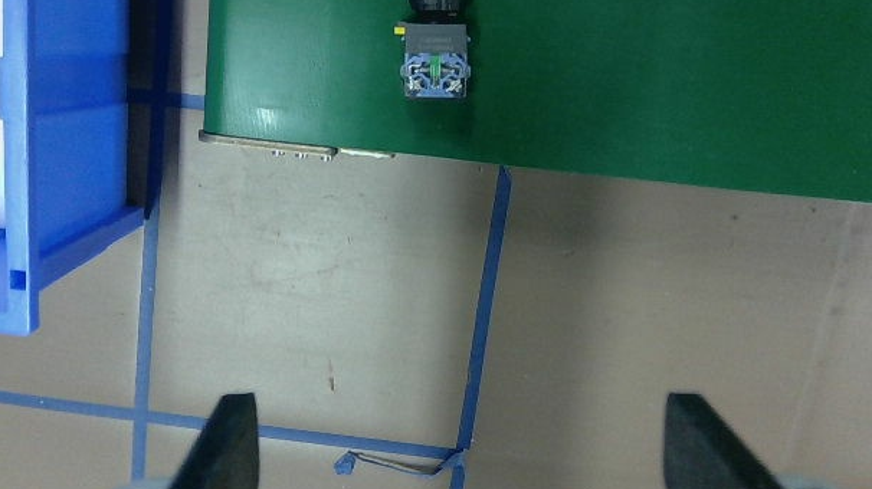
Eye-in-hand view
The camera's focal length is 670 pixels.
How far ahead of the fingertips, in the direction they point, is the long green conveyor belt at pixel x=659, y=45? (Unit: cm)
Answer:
It's 22.7cm.
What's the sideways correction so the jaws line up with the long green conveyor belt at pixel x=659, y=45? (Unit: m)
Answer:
Probably 0.122m to the right.
